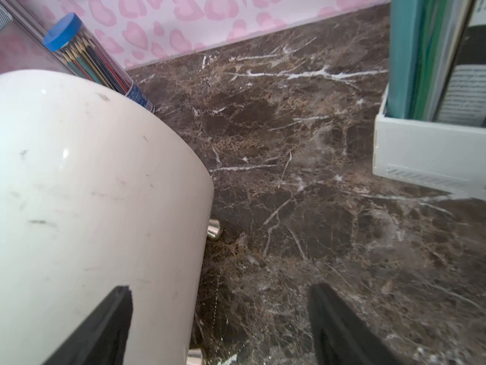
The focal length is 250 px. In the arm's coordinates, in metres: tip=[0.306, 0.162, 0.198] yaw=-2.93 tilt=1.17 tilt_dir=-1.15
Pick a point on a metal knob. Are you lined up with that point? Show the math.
Metal knob: at (215, 238)
Where the gripper would land if lowered straight down: (307, 339)
Error right in the image ~ -0.090 m
Error up in the image ~ 0.101 m
Image right, in the arm's axes = (cos(yaw), sin(yaw)) = (cos(-2.93), sin(-2.93)) = (-0.978, -0.210)
Image up, in the arm's axes = (-sin(yaw), cos(yaw)) = (0.210, -0.978)
Move = error right * image right + error up * image up = -0.090 * (-0.978, -0.210) + 0.101 * (0.210, -0.978) = (0.109, -0.080) m
Target = tip + move = (0.306, 0.162) + (0.109, -0.080) = (0.415, 0.082) m
Length of the move = sqrt(0.109**2 + (-0.080)**2) = 0.135 m
Lined up (within 0.02 m)? 0.135 >= 0.02, so no
